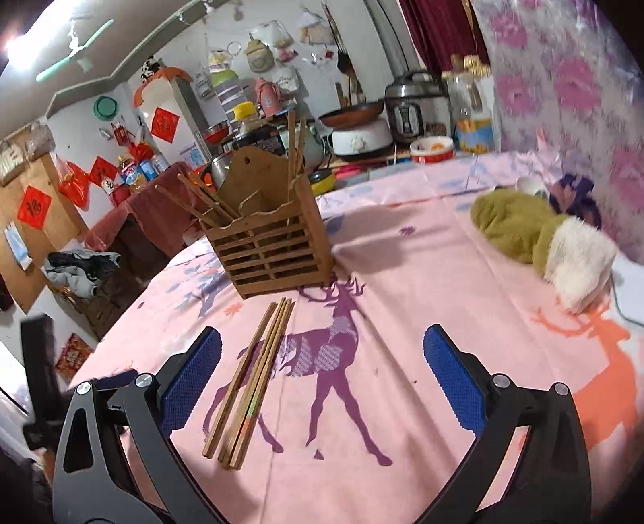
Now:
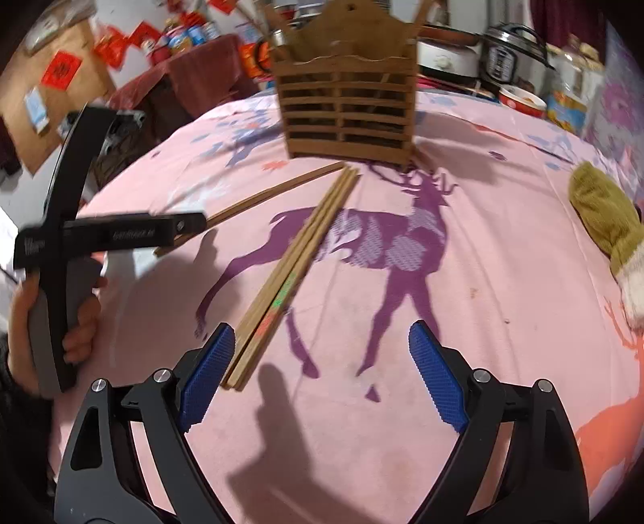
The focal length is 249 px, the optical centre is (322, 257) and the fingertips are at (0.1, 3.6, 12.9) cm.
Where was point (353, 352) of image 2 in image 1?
[301, 432]
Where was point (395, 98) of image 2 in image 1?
[298, 236]
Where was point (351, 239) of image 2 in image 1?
[290, 358]
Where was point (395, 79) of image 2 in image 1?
[292, 220]
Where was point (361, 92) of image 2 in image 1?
[273, 239]
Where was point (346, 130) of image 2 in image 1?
[274, 270]
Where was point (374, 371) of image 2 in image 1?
[317, 440]
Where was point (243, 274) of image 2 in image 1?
[226, 398]
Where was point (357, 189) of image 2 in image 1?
[292, 315]
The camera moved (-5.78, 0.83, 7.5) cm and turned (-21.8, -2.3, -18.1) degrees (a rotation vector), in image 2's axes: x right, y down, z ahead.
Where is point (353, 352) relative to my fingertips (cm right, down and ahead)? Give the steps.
In image 1: (301, 432)
Lens distortion: too large to triangulate
Depth ≈ 12.6 cm
Right of the camera ≈ 1.7 cm
Down from the camera ≈ 5.1 cm
From the fingertips = (right, down, depth) - fingertips = (1.7, 5.1, 12.6) - (0.1, 3.6, 12.9) = (1.6, 1.5, -0.3) cm
Would the fingertips close on that exact spot? maybe
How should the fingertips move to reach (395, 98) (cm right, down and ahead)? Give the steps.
In image 1: (298, 236)
Lens distortion: too large to triangulate
Depth ≈ 18.5 cm
Right of the camera ≈ 6.7 cm
Down from the camera ≈ -14.4 cm
From the fingertips = (right, down, depth) - fingertips = (6.7, -14.4, 18.5) - (0.1, 3.6, 12.9) = (6.6, -18.0, 5.6) cm
Would the fingertips close on that exact spot? no
